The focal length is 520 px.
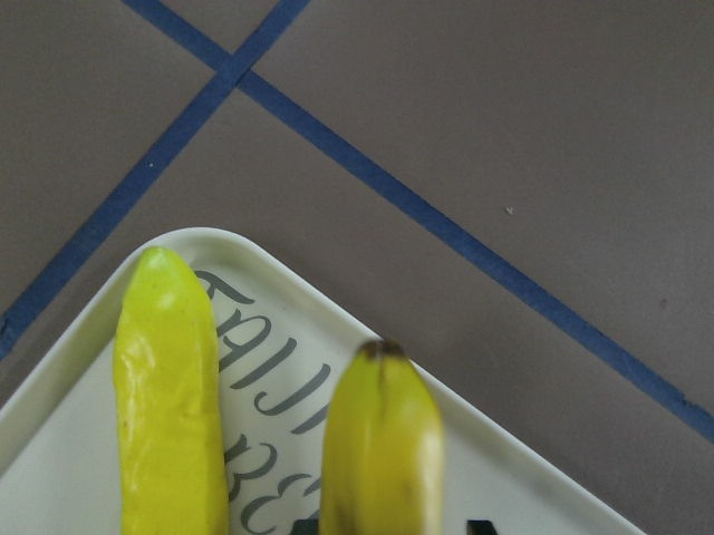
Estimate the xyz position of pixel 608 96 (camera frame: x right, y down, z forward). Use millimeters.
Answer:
(114, -79, 236)

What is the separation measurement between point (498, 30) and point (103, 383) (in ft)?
0.725

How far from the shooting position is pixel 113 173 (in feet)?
0.666

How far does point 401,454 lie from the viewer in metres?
0.135

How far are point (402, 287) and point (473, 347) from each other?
38 millimetres

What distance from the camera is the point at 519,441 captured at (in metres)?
0.202

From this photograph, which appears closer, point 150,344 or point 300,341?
point 150,344

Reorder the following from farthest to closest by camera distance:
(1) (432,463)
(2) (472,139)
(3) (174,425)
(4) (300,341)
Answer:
(2) (472,139)
(4) (300,341)
(3) (174,425)
(1) (432,463)

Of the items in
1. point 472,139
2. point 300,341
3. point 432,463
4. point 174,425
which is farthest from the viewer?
point 472,139

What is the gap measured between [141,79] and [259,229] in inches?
3.08

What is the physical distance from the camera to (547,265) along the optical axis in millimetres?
220

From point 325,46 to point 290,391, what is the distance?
14.5 cm

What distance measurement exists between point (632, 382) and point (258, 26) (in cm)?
21.8

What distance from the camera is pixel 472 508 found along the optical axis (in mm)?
199

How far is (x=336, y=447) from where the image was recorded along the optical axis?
141 mm

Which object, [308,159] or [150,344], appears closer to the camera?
[150,344]

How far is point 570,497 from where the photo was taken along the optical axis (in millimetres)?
202

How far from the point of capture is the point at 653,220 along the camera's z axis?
22.9 cm

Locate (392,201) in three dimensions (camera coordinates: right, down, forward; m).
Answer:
(0.014, -0.029, 0.216)

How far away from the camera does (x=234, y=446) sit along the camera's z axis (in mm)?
192

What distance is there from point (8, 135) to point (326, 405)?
16.2 cm

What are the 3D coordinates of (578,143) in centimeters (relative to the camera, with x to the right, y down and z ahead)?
(9.8, -5.7, 23.0)
